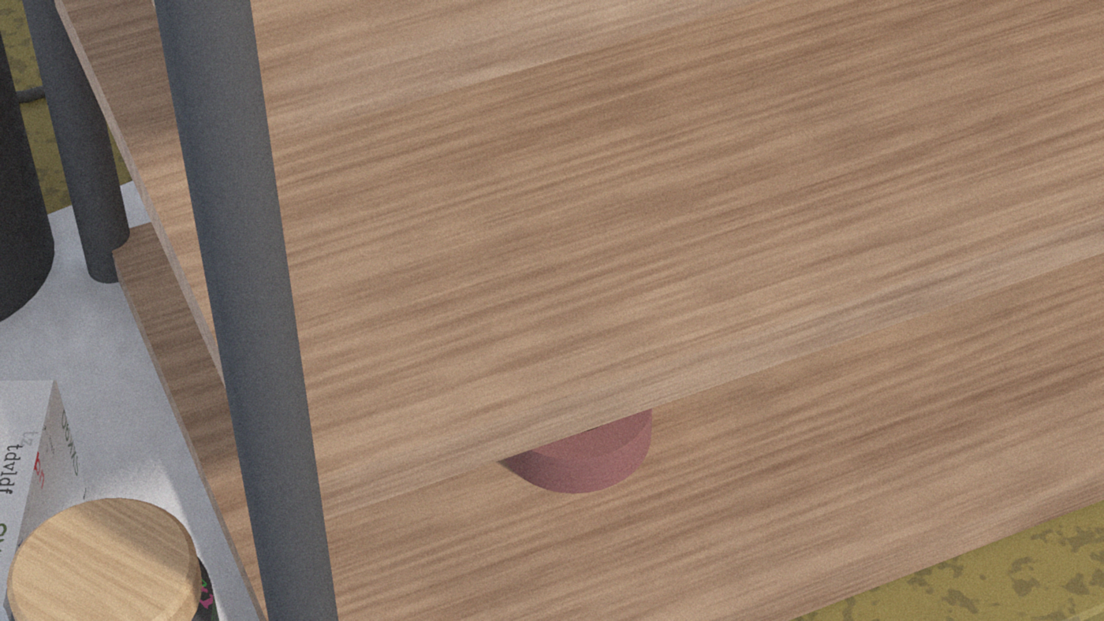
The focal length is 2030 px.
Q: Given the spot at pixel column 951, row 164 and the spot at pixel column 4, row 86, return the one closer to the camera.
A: The spot at pixel column 951, row 164 is closer to the camera.
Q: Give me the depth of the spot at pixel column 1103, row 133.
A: Depth: 64.7 cm.
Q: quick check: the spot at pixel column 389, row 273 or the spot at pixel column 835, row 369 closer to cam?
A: The spot at pixel column 389, row 273 is closer to the camera.
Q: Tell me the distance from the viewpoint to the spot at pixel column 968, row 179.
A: 63.3 cm.
